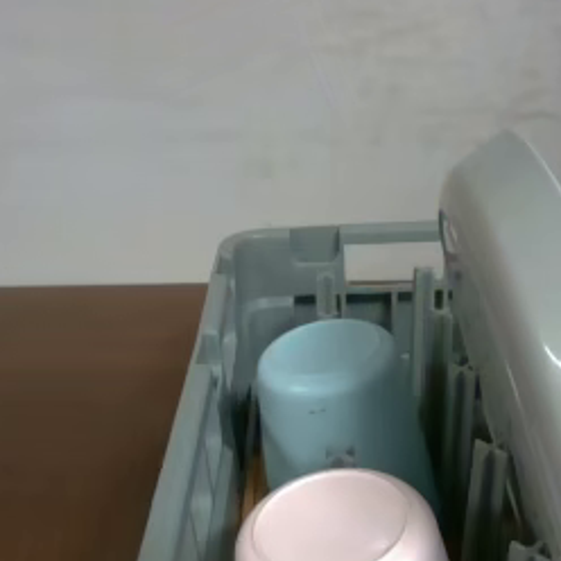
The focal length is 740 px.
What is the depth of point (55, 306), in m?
0.61
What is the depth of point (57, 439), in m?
0.44
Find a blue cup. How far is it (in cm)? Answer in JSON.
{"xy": [342, 392], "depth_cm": 27.5}
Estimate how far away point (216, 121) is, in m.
0.57
